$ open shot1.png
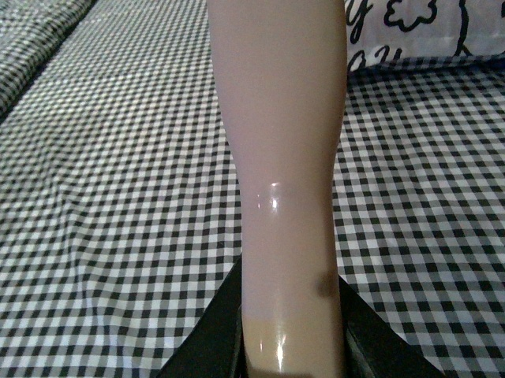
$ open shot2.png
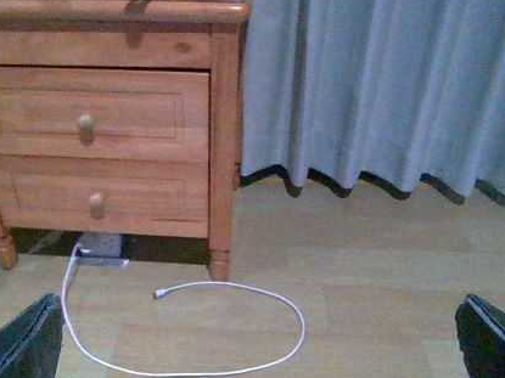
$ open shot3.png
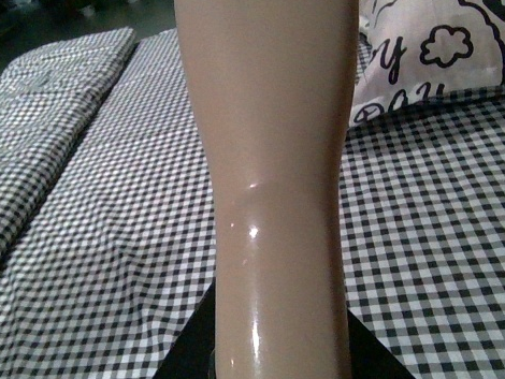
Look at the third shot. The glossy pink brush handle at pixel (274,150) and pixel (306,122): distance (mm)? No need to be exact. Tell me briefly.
Roughly 8 millimetres in a straight line.
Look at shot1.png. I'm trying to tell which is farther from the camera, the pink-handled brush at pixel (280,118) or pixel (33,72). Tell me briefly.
The farther one is pixel (33,72).
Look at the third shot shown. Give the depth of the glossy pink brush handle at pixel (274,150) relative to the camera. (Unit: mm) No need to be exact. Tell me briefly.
Roughly 80 millimetres.
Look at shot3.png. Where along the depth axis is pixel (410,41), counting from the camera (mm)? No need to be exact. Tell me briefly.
Maybe 660 millimetres.
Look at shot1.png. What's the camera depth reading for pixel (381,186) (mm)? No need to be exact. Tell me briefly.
It's about 411 millimetres away.
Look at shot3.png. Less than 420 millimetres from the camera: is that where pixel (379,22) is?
no
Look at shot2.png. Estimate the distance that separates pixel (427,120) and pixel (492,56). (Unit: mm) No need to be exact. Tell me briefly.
167 millimetres
